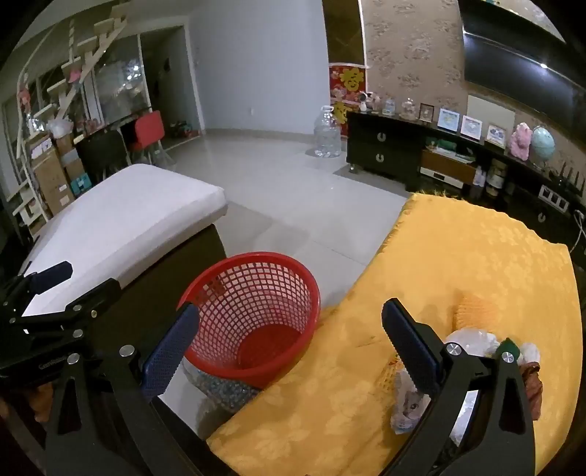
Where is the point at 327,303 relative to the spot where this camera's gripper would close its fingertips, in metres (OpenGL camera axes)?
(0.120, -0.177, -0.612)

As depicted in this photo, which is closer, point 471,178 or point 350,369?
point 350,369

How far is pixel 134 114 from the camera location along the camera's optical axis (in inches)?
76.36

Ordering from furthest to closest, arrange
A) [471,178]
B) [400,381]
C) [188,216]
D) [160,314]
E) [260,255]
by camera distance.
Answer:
[471,178], [160,314], [188,216], [260,255], [400,381]

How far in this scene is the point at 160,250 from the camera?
474 mm

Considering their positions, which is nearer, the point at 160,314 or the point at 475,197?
the point at 160,314

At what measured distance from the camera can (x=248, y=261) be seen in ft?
1.217

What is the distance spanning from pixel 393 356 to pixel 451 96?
168.9 centimetres

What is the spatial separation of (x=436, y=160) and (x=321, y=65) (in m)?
1.279

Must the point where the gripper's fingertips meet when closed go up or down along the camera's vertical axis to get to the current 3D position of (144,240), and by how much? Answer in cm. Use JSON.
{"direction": "up", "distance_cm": 3.6}

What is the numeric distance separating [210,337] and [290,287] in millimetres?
164

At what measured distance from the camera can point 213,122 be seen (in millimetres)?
2997

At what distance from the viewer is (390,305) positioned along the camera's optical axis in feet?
0.318

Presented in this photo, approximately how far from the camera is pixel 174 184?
58.1cm

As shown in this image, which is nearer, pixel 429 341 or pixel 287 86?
pixel 429 341

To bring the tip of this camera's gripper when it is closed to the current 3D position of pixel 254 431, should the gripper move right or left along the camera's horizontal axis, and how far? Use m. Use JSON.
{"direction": "left", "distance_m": 0.040}

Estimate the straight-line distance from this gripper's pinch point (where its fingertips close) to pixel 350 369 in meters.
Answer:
0.157

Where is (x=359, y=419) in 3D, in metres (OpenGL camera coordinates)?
(0.071, -0.187, -0.173)

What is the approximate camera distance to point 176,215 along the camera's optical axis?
1.581 ft

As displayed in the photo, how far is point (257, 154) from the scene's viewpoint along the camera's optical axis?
200.1 cm

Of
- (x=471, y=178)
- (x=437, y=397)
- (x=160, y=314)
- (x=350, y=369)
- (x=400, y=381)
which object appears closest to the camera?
(x=437, y=397)

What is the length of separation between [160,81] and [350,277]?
5050 millimetres

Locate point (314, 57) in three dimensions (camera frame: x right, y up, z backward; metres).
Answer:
(0.204, 1.604, -1.490)

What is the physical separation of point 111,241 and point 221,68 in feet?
9.635

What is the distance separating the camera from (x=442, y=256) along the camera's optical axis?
33.4cm

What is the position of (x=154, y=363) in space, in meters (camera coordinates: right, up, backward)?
(-0.048, -0.043, -0.060)

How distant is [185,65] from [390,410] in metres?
4.235
